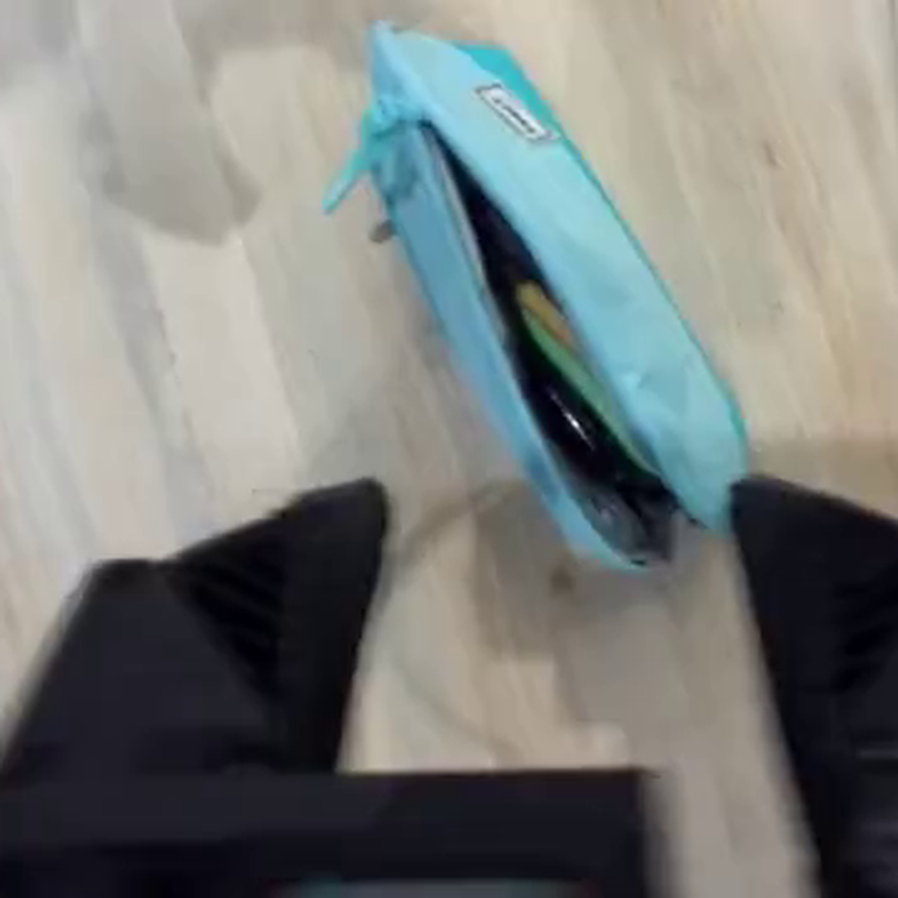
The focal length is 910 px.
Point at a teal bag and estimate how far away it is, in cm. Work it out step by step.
Location: (455, 150)
Edge pixels: (371, 65), (702, 522)
Span in the image = sqrt((702 - 371)^2 + (522 - 65)^2) = 564 px
Actual span: about 20.1 cm
Distance = focal length * actual span / span in the image = 910 * 20.1 / 564 = 32.4 cm
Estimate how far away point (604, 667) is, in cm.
40.5
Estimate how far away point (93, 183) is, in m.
0.422
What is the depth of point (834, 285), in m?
0.394
